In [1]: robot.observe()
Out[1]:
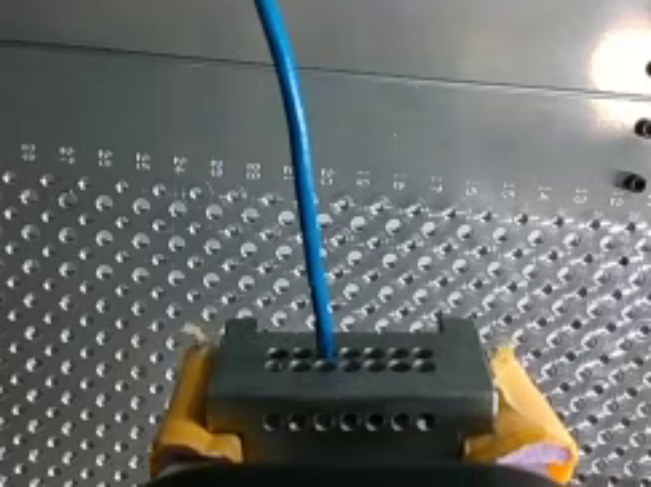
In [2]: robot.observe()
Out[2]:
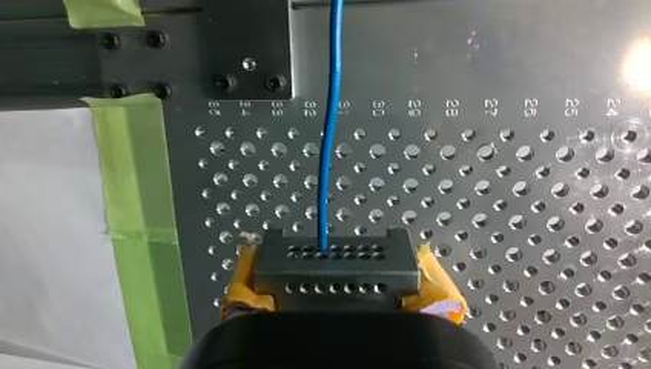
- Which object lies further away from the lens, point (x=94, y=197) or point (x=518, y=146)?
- point (x=94, y=197)
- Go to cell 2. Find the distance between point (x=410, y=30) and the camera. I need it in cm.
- 24.5 cm
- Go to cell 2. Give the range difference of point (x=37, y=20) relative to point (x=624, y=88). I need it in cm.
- 5.5 cm
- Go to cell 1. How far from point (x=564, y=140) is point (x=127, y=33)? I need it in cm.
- 23.6 cm
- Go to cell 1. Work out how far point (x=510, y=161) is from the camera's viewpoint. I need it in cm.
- 43.7 cm
